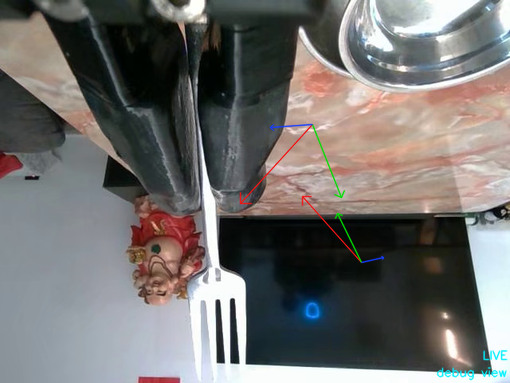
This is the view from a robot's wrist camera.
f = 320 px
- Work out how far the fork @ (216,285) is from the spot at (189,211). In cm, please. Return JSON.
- {"result_cm": 4.2}
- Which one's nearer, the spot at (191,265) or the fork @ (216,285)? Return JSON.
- {"result": "fork @ (216,285)"}
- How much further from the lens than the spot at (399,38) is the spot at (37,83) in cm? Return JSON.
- {"result_cm": 11.8}
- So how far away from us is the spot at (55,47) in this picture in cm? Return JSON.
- {"result_cm": 31.1}
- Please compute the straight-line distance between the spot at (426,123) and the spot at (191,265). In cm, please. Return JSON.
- {"result_cm": 105.7}
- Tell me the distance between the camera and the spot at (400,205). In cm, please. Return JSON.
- {"result_cm": 87.6}
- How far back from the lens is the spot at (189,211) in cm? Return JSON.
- {"result_cm": 9.5}
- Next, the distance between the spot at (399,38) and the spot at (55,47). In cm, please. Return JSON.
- {"result_cm": 31.6}
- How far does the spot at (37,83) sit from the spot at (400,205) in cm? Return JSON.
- {"result_cm": 84.1}
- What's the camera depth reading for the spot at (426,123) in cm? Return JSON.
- {"result_cm": 43.8}
